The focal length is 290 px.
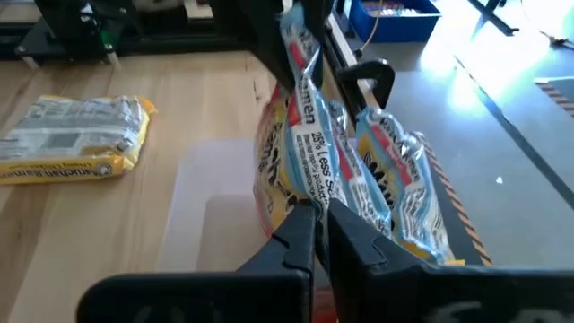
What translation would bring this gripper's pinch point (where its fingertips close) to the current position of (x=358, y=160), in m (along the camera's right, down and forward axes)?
(0.029, -0.019, 0.066)

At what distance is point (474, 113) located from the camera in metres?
1.677

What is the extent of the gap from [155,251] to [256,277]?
254mm

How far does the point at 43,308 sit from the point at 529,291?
0.303 meters

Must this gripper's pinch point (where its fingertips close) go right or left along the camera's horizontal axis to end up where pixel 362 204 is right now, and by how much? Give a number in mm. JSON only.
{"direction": "right", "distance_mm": 27}

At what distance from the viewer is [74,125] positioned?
29.7cm

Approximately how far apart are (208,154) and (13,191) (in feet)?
0.615

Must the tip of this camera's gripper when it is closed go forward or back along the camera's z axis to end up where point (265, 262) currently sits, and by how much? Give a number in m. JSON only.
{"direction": "back", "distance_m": 0.047}

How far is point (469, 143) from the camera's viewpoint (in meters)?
1.523

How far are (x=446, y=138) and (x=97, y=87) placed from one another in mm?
1575

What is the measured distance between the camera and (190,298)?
3.5 centimetres

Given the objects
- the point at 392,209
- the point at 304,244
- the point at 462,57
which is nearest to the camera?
the point at 304,244

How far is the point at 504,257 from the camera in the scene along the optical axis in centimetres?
113.8

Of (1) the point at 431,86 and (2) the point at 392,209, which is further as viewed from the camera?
(1) the point at 431,86

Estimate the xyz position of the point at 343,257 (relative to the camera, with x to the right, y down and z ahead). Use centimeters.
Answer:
(1.3, 2.4, 7.3)

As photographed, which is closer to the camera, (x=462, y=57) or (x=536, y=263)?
(x=536, y=263)

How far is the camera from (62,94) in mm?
370

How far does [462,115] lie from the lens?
5.445ft

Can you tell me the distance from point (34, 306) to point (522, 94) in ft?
7.731

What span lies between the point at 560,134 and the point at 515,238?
2.775 ft

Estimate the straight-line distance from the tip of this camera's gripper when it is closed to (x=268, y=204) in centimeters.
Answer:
3.8

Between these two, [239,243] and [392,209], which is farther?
[239,243]

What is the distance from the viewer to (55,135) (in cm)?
28.6

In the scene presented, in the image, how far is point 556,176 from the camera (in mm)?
1414

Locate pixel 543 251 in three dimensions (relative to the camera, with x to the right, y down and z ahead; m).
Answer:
(1.012, 0.364, 1.164)

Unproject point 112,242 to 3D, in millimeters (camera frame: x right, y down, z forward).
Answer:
(-160, 72, 256)

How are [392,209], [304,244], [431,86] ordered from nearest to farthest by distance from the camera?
[304,244] < [392,209] < [431,86]
